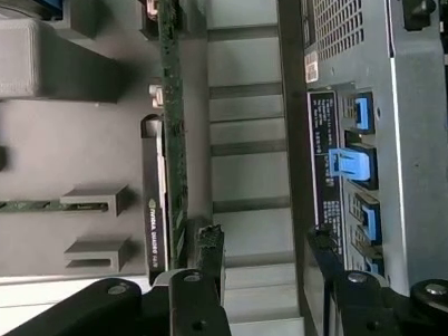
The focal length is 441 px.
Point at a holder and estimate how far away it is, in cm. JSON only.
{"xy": [97, 67], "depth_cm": 25.3}
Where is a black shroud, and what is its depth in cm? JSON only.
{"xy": [153, 199], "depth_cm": 22.7}
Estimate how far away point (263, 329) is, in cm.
31.0
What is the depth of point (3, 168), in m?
0.298
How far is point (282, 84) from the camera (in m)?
0.292
